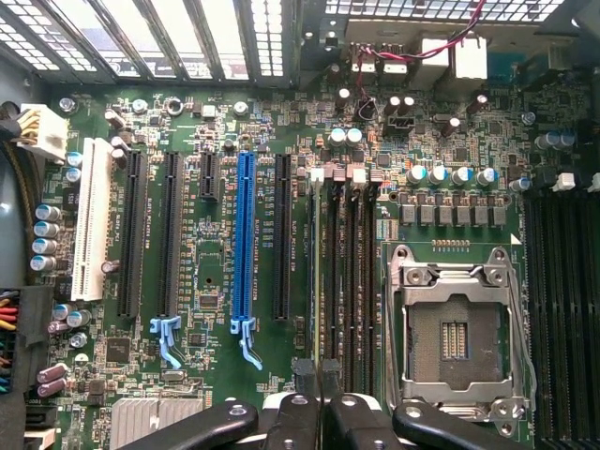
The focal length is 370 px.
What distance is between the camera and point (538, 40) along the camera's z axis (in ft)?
0.656

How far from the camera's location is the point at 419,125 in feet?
0.720

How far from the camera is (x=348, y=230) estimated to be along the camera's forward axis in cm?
21.0

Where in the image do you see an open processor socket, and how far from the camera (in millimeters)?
(454,337), 203 millimeters

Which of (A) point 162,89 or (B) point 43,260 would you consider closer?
(B) point 43,260

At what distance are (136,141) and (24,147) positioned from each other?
0.054 metres

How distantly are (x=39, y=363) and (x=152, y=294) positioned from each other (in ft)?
0.214

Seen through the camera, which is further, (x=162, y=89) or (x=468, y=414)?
(x=162, y=89)

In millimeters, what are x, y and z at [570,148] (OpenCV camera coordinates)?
(164, -49, 220)

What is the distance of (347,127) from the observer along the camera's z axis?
218mm

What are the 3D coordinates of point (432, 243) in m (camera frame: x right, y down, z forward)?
(0.076, 0.008, 0.211)

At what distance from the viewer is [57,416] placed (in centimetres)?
19.5

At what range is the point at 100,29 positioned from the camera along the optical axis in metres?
0.170

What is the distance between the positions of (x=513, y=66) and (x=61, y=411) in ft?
1.056

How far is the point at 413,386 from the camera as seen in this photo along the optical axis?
0.197 m

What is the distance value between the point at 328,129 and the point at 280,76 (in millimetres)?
40

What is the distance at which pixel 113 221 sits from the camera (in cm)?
20.7
